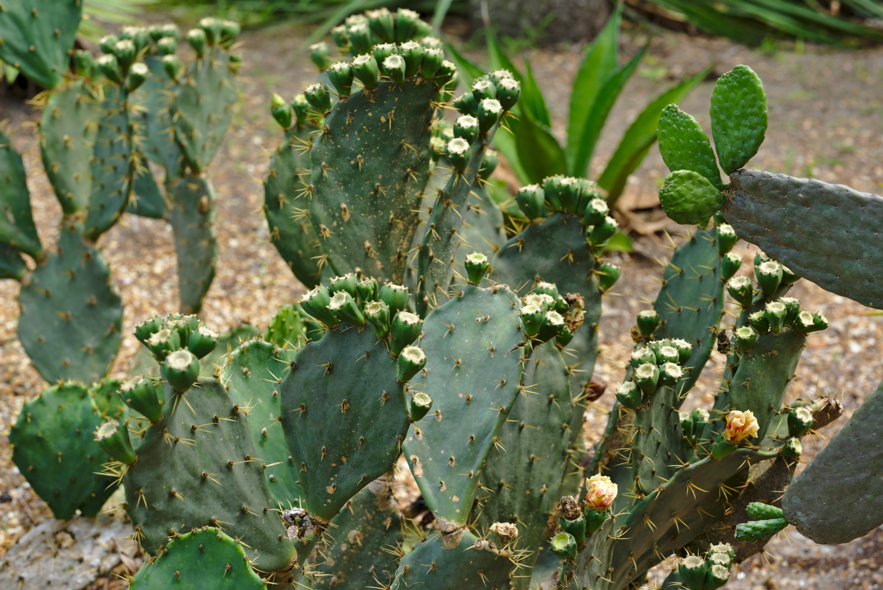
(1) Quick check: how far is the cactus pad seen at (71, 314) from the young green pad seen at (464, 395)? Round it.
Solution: About 0.7 m.
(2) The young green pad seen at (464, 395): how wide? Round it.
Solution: About 0.1 m.
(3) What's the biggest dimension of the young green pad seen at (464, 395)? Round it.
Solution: About 0.2 m.
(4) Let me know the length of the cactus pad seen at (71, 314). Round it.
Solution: About 0.2 m.
